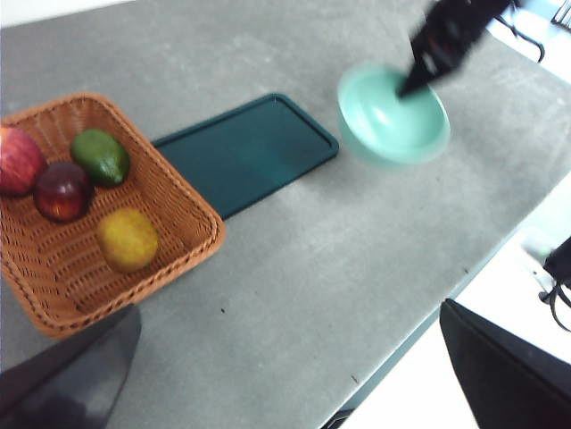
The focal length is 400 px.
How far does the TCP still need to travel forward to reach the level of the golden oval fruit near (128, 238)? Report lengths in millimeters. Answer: 279 mm.
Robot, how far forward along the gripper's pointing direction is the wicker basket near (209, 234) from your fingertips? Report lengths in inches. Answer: 11.8 in.
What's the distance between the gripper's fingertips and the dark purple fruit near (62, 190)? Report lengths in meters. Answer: 0.399 m.
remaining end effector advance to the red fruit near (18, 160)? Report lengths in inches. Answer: 12.8 in.
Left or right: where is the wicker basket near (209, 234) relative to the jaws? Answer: Left.
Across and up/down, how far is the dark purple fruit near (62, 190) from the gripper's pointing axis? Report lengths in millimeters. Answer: Left: 246 mm / down: 57 mm.
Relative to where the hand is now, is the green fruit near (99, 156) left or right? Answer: Left.
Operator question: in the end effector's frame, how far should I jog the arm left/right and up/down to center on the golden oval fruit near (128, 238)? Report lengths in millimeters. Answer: Left: 170 mm / down: 98 mm.
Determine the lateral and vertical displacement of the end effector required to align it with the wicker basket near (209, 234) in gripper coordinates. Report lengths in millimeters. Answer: Left: 91 mm / down: 103 mm.
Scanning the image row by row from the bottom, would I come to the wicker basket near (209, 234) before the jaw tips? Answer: No.
